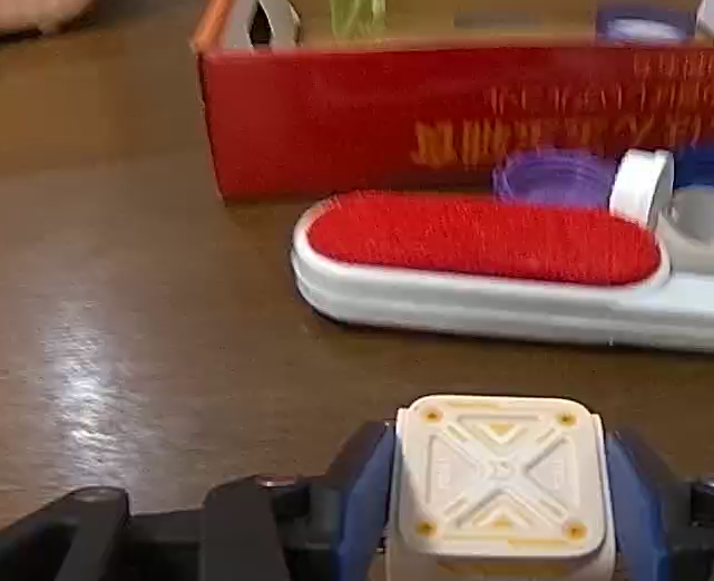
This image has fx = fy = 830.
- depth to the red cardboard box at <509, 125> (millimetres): 340
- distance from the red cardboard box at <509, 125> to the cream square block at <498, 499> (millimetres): 236
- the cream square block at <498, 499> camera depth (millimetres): 131
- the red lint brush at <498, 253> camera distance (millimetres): 276
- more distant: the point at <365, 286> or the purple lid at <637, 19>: purple lid at <637, 19>
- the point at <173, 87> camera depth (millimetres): 479
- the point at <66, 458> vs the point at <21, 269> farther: point at <21, 269>
